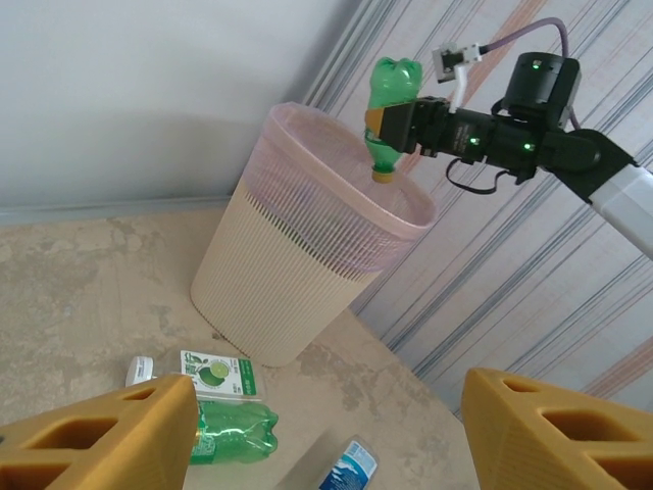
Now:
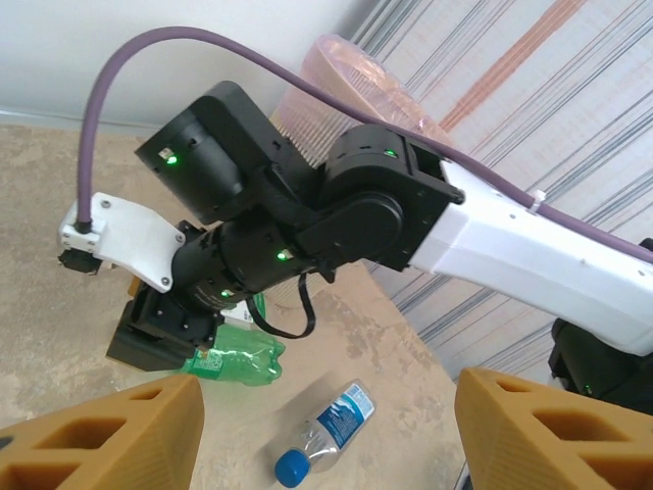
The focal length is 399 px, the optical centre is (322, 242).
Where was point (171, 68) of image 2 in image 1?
[135, 146]
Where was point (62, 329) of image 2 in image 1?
hidden
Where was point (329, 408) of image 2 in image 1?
[330, 474]
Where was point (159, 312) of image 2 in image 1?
hidden
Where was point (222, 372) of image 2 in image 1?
[217, 454]
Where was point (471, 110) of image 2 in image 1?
hidden
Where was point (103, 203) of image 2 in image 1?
moved
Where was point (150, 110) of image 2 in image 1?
[118, 187]
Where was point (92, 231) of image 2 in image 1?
moved
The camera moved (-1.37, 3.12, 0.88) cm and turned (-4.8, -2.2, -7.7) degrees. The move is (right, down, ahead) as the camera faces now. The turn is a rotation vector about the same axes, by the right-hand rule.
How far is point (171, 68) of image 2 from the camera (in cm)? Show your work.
Match in image 1: (135, 146)
Lens distortion: small
Without the rotation = (135, 146) rotated by (4.8, 2.2, 7.7) degrees = (165, 88)
Disparity in y = 88 - 68 = 20 px
Pixels from centre = 88 - 242 = -154 px
Depth = (focal length * move down - pixels from centre * move ahead) / disparity = (399 * 3.12 - (-154) * 0.88) / 20 = (1244.88 - (-135.52)) / 20 = 1380.4 / 20 = 69.0 cm
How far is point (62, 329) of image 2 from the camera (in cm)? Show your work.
Match in image 1: hidden, so can't triangulate
Estimated depth: about 37.3 cm
